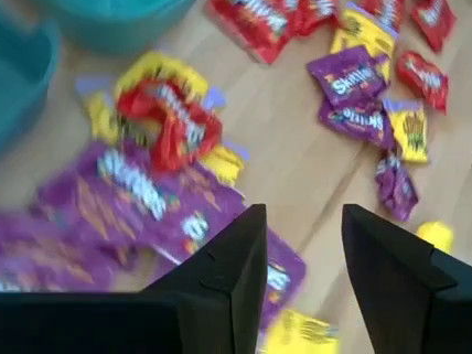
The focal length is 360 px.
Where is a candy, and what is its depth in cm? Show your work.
Location: (406, 113)
Opposite edges: (401, 101), (422, 161)
Size in pixels = √((422 − 401)² + (161 − 101)²) = 64 px
Physical size ≈ 7.0 cm
Depth = focal length × physical size ÷ size in pixels = 360 × 7.0 ÷ 64 = 39.4 cm
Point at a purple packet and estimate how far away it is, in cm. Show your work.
Location: (398, 200)
Opposite edges: (381, 160), (408, 215)
Size in pixels = √((408 − 381)² + (215 − 160)²) = 61 px
Physical size ≈ 6.4 cm
Depth = focal length × physical size ÷ size in pixels = 360 × 6.4 ÷ 61 = 37.8 cm
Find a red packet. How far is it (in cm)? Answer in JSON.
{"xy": [420, 76], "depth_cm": 42.7}
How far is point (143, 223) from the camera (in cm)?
23.7
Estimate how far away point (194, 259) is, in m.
0.069
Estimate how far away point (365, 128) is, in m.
0.365
